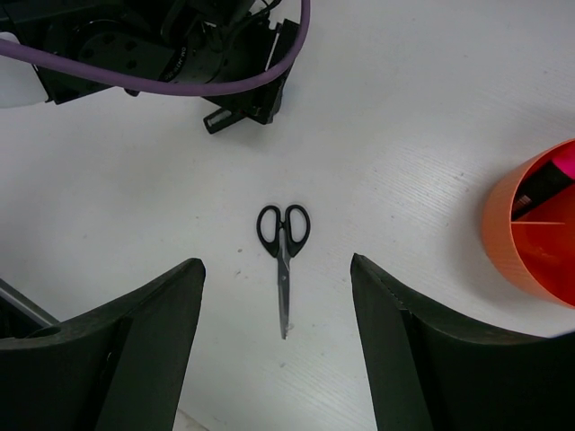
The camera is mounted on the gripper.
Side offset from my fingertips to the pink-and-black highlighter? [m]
0.235m to the right or so.
